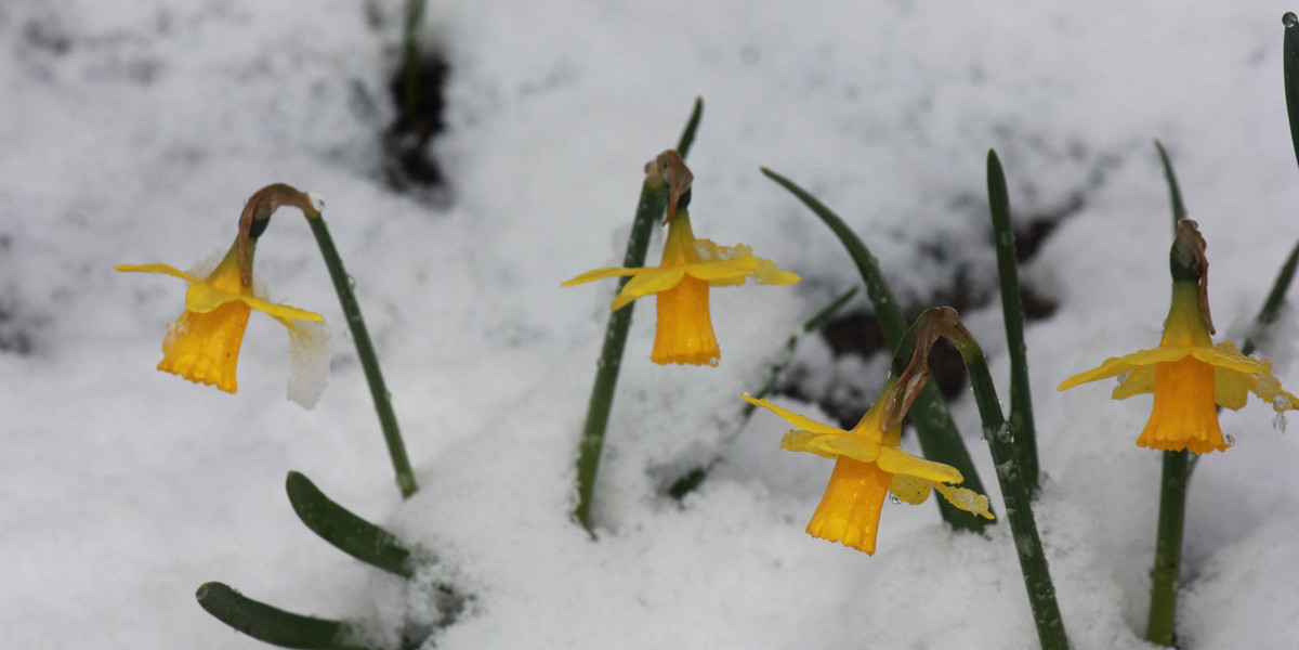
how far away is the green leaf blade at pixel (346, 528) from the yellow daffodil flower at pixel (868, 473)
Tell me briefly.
0.151m
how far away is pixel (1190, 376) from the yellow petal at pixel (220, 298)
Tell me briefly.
0.225m
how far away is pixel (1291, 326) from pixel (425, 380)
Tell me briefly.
0.280m
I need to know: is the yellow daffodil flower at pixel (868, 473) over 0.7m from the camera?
No
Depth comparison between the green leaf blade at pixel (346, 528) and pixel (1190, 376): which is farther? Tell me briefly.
The green leaf blade at pixel (346, 528), by depth.
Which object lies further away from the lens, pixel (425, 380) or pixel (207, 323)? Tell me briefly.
Pixel (425, 380), I'd say.
